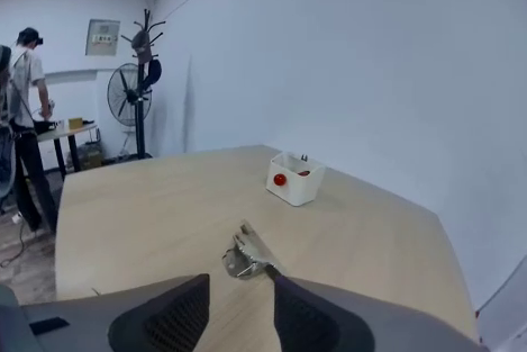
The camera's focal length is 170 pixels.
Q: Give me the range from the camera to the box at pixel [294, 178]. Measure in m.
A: Somewhere near 0.400 m.
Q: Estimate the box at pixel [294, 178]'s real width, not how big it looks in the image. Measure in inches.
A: Just about 5.7 in.
